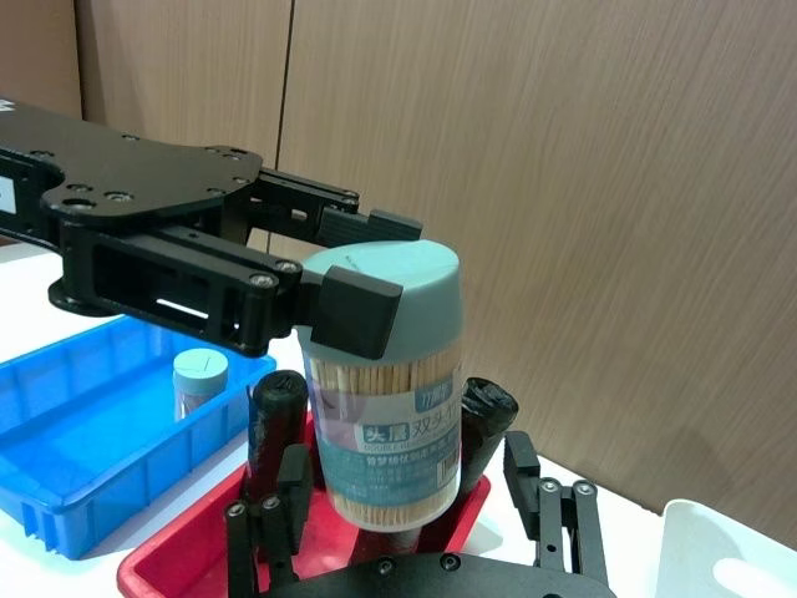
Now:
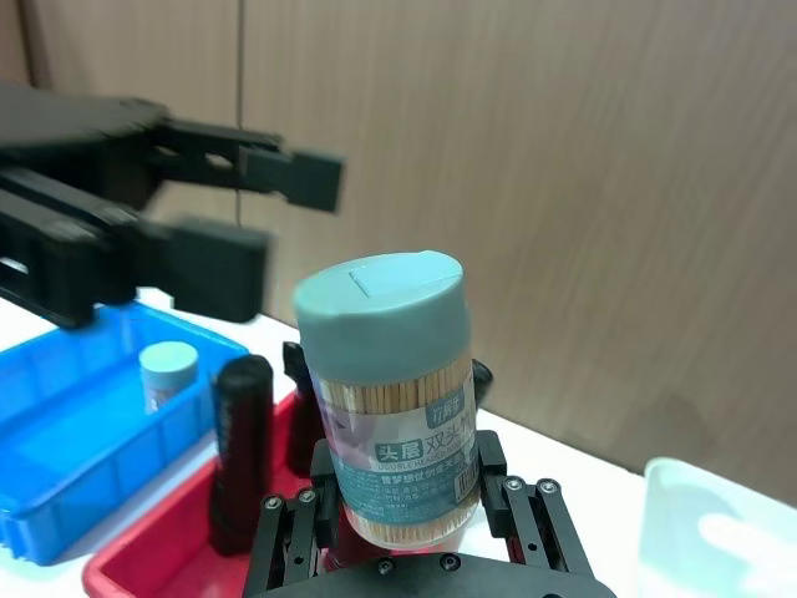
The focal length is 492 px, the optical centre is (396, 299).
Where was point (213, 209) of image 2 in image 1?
hidden
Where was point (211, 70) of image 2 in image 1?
[256, 88]
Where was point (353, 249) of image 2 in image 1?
hidden
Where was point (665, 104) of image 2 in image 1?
[700, 151]
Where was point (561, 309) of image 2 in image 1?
[583, 342]
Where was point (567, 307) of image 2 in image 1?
[590, 340]
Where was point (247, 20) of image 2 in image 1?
[295, 43]
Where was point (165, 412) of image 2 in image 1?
[195, 418]
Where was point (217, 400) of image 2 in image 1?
[253, 412]
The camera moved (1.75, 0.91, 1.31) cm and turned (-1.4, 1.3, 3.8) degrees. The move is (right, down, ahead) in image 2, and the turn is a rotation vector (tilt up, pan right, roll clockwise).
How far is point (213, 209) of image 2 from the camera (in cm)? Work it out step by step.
Same point in image 1: hidden, so can't triangulate
Depth by eye: about 68.3 cm
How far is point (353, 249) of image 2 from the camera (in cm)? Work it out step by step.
Same point in image 1: hidden, so can't triangulate
Depth by eye: about 60.5 cm
